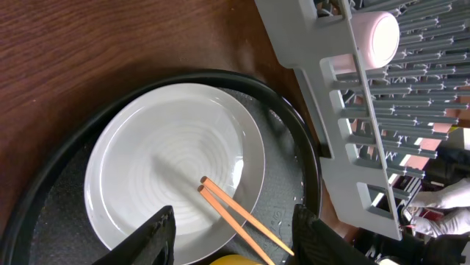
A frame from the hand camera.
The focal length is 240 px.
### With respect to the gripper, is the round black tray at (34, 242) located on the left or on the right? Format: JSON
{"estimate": "left"}

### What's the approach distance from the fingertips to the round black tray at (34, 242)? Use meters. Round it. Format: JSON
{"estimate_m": 0.06}

